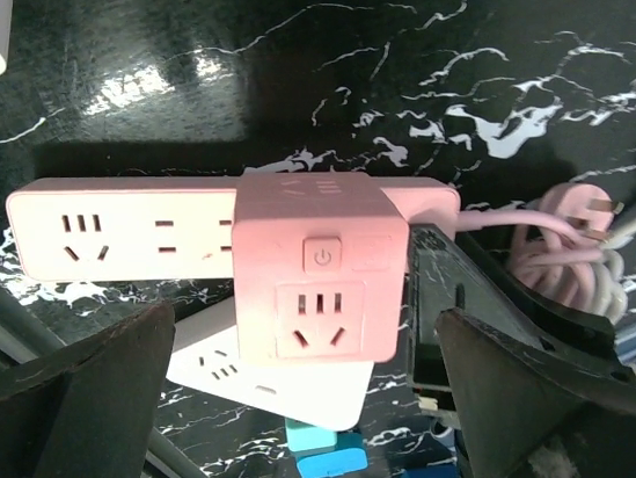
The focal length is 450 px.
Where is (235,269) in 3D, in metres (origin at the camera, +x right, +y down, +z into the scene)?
(-0.027, 0.010, 0.149)

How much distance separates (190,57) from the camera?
187 mm

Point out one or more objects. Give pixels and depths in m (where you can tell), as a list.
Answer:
- pink cord coil (574, 248)
- pink cube plug (318, 274): 0.150 m
- white triangular socket (278, 376): 0.275 m

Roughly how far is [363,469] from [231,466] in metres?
0.142

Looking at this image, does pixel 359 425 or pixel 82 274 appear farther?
pixel 359 425

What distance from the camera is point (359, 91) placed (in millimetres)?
207

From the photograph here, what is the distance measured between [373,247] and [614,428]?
9.2 centimetres

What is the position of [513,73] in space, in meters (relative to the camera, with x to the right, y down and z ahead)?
(0.091, -0.077, 0.212)

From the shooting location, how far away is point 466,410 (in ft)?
0.398

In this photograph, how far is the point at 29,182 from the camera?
0.211 m

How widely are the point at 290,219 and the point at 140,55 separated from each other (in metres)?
0.101

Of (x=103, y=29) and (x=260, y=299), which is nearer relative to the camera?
(x=260, y=299)

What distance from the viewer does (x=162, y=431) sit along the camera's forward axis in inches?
14.54

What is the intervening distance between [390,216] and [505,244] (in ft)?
0.538

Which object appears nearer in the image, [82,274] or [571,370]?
[571,370]

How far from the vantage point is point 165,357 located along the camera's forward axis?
0.442ft

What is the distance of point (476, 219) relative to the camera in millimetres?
229

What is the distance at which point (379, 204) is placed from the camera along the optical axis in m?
0.160
